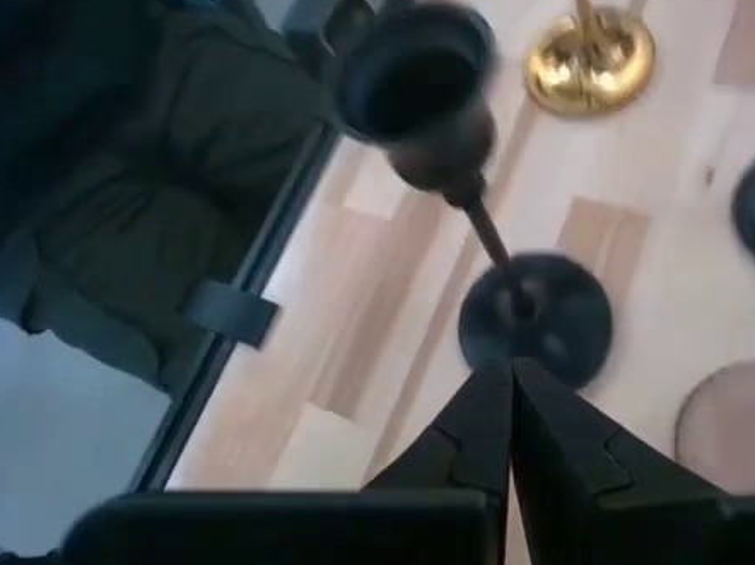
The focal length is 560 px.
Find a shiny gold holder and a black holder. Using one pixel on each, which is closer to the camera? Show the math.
Shiny gold holder: at (590, 58), depth ≈ 27.9 cm
Black holder: at (412, 75), depth ≈ 10.4 cm
Compare the depths: 10.4 < 27.9
Answer: black holder
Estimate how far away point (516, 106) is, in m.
0.298
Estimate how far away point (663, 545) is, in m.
0.042
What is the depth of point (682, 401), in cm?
22.5
